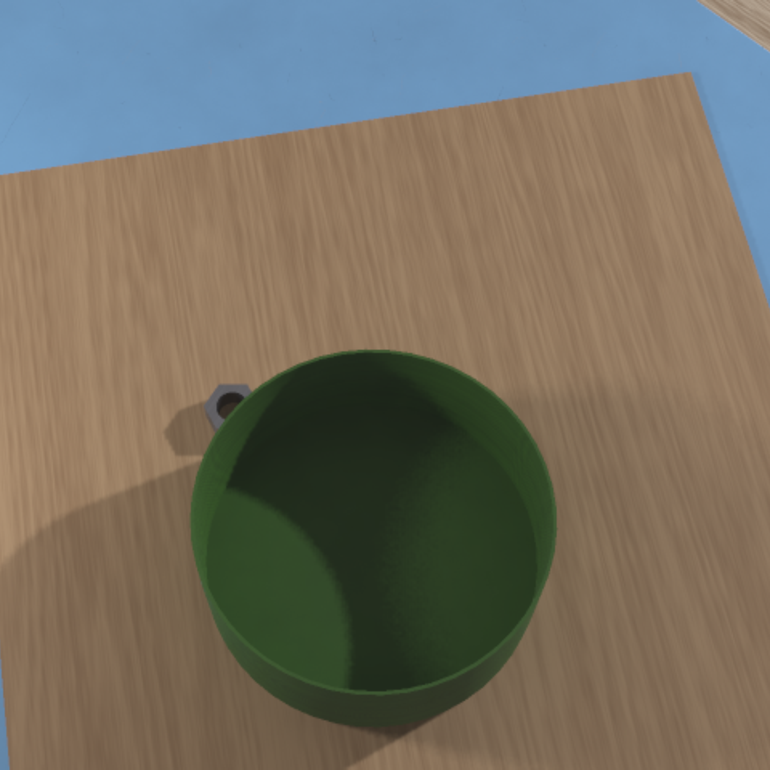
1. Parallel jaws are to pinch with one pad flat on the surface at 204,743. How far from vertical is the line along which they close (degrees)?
about 0 degrees
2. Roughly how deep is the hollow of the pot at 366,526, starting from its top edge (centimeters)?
about 6.1cm
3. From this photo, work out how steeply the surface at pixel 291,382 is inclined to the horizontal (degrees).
about 90 degrees
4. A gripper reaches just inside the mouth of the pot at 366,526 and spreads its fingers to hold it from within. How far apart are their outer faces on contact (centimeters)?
about 16.8cm
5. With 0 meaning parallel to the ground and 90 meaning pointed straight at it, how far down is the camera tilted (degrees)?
about 65 degrees
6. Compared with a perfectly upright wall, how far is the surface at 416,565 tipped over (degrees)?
about 90 degrees
